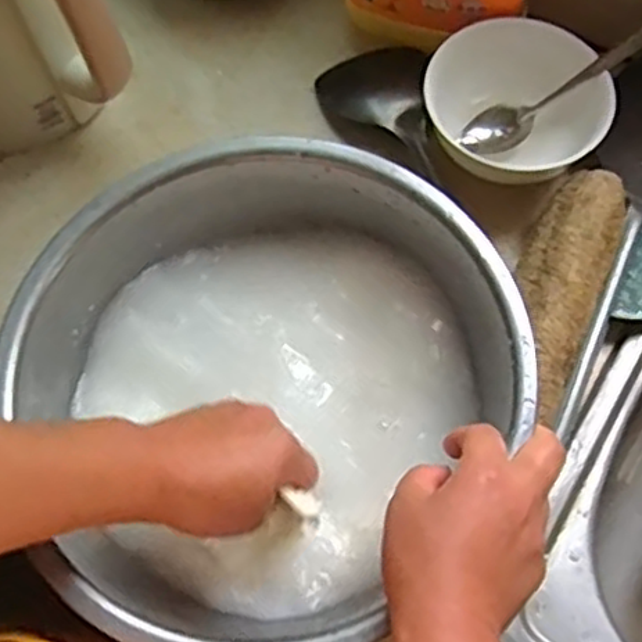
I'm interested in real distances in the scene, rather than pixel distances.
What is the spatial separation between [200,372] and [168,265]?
0.08 m

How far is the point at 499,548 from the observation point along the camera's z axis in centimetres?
41.8

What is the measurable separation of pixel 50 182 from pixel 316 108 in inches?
8.64

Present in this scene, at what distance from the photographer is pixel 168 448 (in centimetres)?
45.0

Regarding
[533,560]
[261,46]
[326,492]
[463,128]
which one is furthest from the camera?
[261,46]

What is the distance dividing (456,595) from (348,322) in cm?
21.7

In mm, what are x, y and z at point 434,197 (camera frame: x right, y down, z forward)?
(71, -77, 517)

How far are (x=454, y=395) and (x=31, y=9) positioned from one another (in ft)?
1.27

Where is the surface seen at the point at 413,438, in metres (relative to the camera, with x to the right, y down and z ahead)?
(0.060, 0.075, 0.547)

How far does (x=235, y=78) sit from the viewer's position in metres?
0.69

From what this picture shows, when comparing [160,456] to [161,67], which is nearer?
[160,456]

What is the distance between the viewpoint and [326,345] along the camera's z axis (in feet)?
1.87

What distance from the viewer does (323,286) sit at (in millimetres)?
580

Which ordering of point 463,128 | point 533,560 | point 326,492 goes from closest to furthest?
point 533,560, point 326,492, point 463,128

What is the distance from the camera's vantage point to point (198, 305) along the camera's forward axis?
0.58 m

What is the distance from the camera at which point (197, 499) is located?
1.482 ft

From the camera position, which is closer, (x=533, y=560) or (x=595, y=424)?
(x=533, y=560)

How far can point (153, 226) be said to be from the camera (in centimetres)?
55.5

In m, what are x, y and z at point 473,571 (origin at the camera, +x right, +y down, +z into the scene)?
(0.073, 0.119, 0.410)

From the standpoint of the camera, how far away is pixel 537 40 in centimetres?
60.9

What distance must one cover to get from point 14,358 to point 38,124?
23.8cm

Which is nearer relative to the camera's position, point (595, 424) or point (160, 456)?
point (160, 456)

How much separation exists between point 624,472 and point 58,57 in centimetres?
54.3
